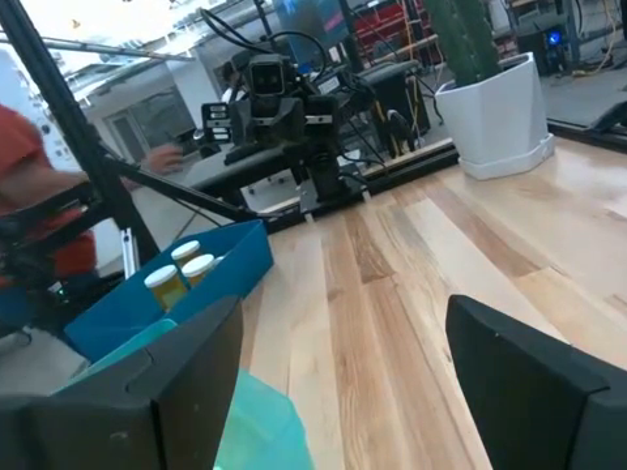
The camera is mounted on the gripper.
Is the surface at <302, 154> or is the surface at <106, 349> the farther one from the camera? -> surface at <302, 154>
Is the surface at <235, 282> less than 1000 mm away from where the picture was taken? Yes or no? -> yes
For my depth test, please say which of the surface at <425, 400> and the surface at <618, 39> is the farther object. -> surface at <618, 39>
